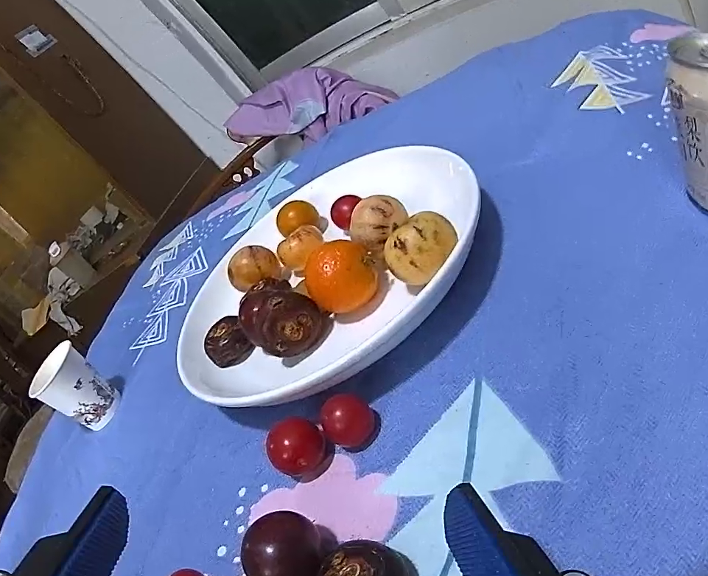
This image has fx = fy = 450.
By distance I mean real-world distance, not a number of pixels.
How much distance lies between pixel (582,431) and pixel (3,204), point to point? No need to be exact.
Roughly 1775mm in a straight line.
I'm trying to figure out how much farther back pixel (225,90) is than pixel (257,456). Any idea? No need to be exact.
It's 1112mm farther away.
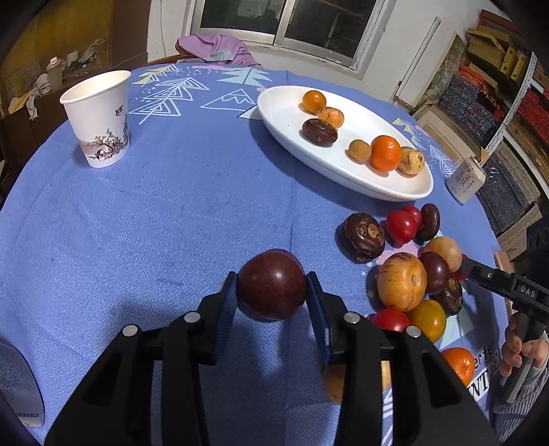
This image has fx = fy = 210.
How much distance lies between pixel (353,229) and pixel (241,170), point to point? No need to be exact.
Roughly 112mm in a straight line.
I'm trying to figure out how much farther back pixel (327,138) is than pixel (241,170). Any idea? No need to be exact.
It's 33mm farther away.
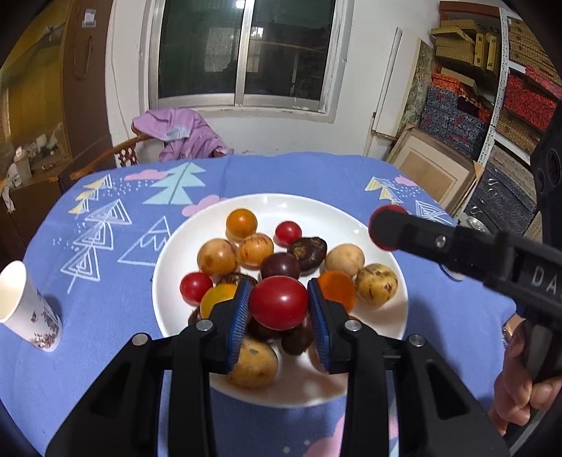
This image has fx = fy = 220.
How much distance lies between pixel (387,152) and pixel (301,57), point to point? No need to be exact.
Roughly 908mm in a straight line.
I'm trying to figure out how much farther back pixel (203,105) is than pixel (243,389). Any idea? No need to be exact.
It's 984mm farther away.
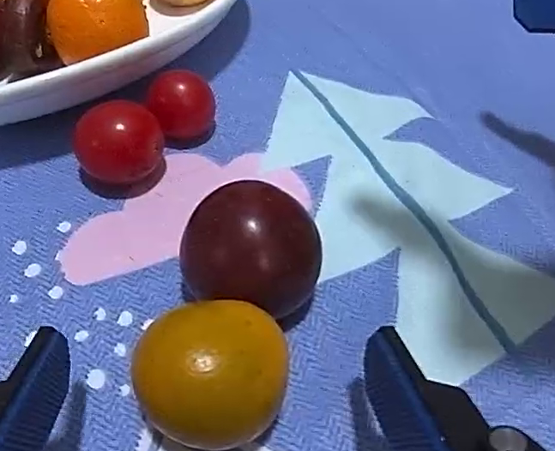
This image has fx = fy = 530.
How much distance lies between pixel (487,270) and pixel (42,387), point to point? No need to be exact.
Roughly 144mm in a straight line.
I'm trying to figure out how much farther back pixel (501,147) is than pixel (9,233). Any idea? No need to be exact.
It's 49mm farther away.
